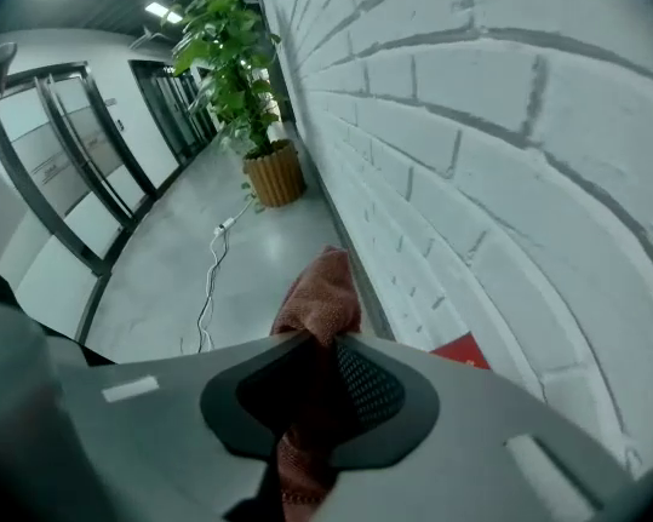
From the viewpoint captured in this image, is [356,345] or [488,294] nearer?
[356,345]

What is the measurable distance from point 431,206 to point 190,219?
1944 millimetres

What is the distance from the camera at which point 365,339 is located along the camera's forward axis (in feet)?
0.308

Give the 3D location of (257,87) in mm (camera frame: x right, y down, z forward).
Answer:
(-417, -1023, 787)

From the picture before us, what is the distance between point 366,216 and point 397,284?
0.193 m

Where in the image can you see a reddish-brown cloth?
(322, 292)

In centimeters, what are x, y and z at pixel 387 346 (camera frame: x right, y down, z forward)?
(3.0, 4.3, 8.5)

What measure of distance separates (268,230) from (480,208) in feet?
3.709

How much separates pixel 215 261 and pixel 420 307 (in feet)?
3.812

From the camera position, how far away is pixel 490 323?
0.454 ft

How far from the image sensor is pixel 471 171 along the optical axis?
0.114 m

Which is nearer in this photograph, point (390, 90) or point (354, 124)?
point (390, 90)

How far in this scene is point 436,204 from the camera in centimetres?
17.7

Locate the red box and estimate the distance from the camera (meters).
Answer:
(465, 351), 0.087 meters

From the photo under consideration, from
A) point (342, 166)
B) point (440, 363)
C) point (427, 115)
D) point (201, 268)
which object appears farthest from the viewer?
point (201, 268)

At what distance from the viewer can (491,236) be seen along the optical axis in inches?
4.64

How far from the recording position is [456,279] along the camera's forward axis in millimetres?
180

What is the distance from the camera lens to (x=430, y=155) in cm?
15.6

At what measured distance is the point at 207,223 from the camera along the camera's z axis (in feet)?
4.447
